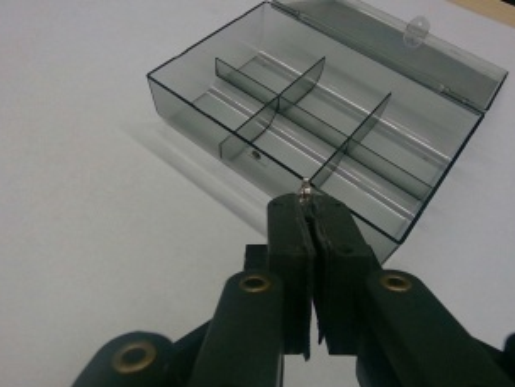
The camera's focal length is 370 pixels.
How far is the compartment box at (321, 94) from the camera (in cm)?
26.5
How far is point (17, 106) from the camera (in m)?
0.27
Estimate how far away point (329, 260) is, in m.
0.08
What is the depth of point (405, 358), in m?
0.06
